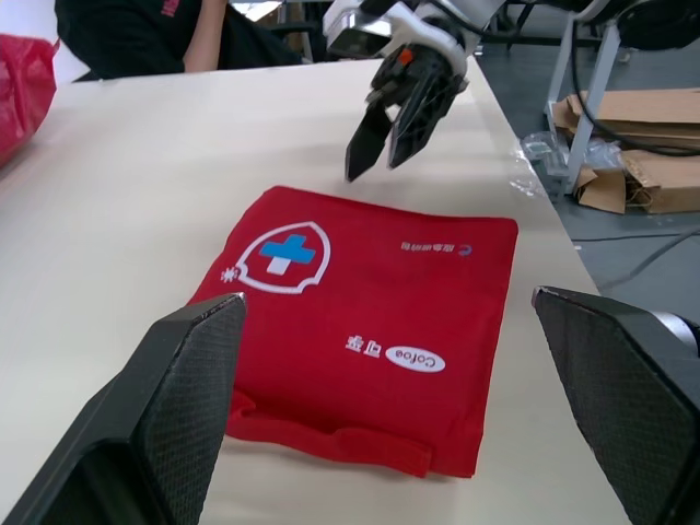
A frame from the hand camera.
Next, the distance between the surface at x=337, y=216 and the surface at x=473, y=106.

31 centimeters.

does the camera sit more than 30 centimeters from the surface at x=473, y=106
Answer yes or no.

Yes.

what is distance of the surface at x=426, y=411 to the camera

20 centimeters.

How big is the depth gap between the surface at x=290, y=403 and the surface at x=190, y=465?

15 centimeters.

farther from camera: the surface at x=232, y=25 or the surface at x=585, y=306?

The surface at x=232, y=25.

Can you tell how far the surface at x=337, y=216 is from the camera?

29 centimeters.

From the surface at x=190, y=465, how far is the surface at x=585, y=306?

8 centimeters.

